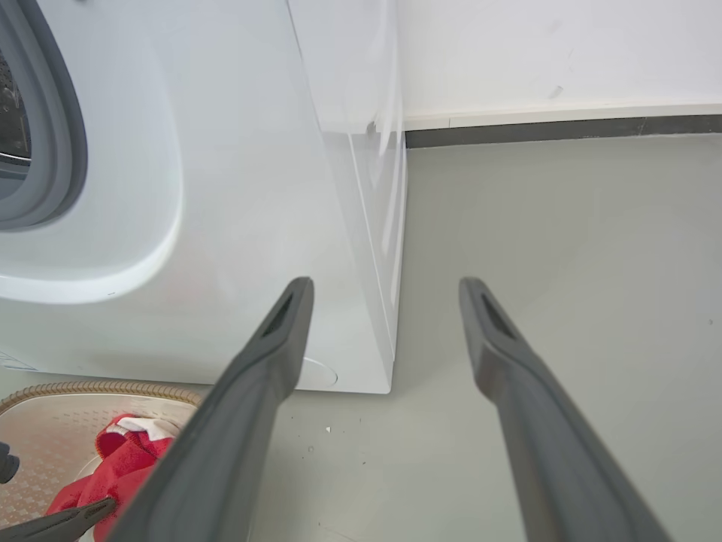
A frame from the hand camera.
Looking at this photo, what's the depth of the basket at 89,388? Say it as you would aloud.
Three hundred ninety-five millimetres

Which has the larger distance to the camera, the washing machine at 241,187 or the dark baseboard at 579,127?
The dark baseboard

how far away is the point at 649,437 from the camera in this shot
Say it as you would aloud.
Three hundred ninety-eight millimetres

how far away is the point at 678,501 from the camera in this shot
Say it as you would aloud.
Three hundred fifty-five millimetres

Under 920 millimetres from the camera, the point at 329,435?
Yes

